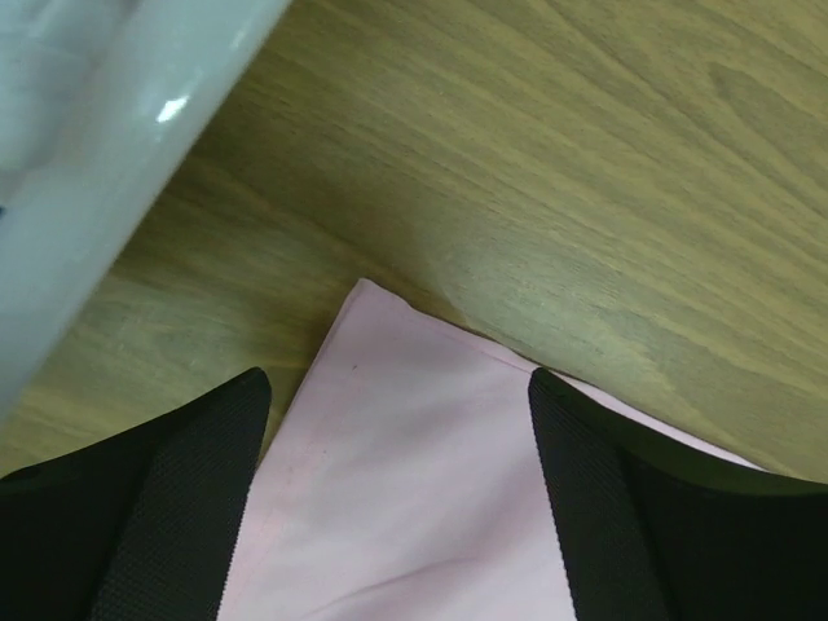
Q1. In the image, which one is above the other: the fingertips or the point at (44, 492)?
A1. In the image, the fingertips are above the point at (44, 492).

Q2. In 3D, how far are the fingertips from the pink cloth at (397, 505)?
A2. Close to 0.075 m.

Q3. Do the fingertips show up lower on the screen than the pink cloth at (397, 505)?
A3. No.

